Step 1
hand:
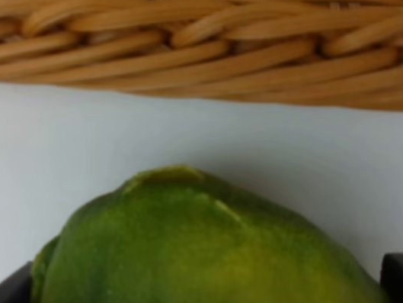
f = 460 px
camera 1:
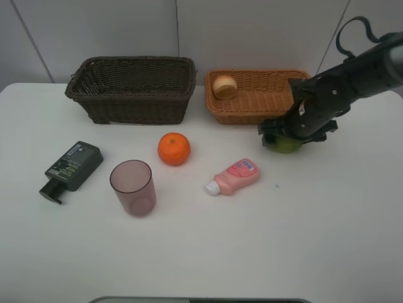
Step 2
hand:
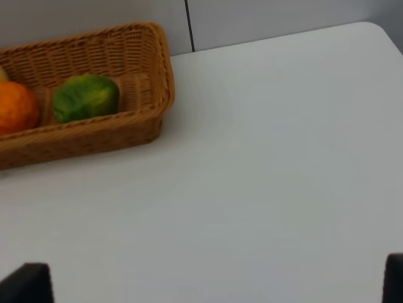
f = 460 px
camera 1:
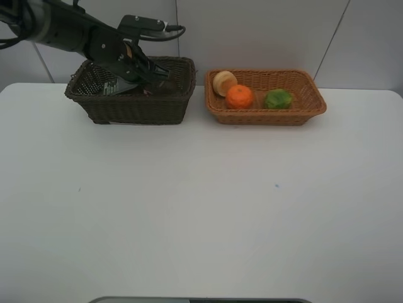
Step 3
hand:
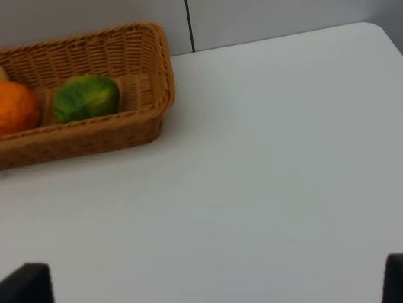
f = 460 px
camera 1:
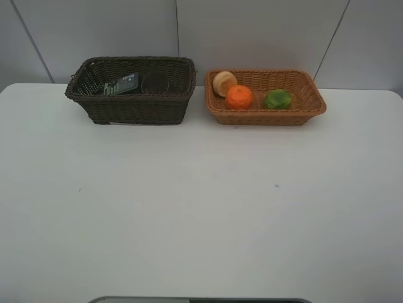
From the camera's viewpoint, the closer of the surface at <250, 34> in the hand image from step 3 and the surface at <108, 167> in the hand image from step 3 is the surface at <108, 167> in the hand image from step 3.
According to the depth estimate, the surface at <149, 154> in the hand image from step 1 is fifteen centimetres from the camera.
